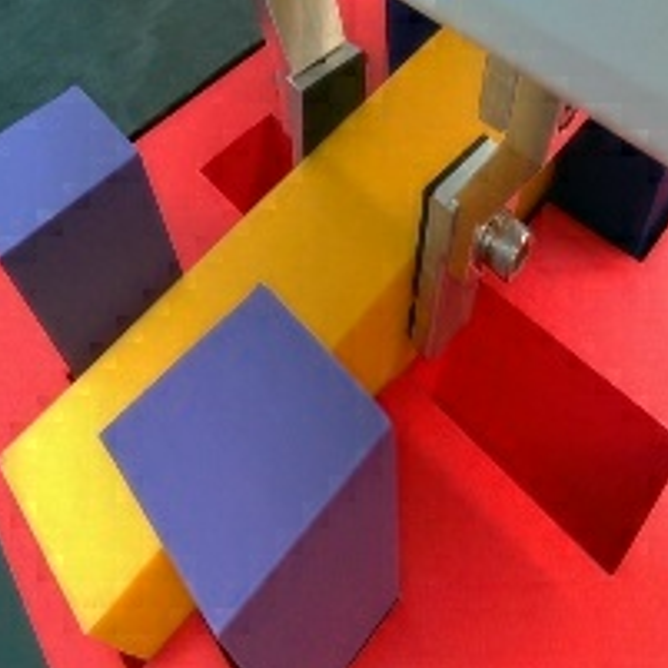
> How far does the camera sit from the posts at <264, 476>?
69 mm.
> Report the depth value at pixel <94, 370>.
111 mm.
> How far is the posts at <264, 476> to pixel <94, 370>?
60 mm.
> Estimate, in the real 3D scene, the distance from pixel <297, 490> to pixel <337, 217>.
68 mm.
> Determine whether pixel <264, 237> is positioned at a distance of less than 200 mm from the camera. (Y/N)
Y.
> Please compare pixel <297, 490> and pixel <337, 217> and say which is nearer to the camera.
Pixel <297, 490>.
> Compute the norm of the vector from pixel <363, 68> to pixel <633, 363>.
91 mm.
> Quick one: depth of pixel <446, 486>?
123 mm.
